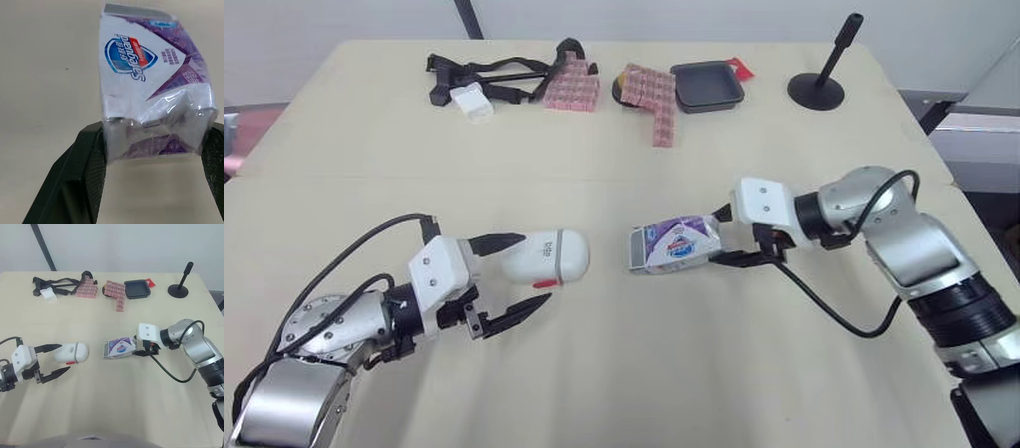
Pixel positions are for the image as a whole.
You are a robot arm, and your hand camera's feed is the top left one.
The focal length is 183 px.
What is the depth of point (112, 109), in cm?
7.6
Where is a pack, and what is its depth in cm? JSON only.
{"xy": [151, 79], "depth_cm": 8.7}
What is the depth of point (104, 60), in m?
0.093
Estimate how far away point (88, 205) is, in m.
0.065
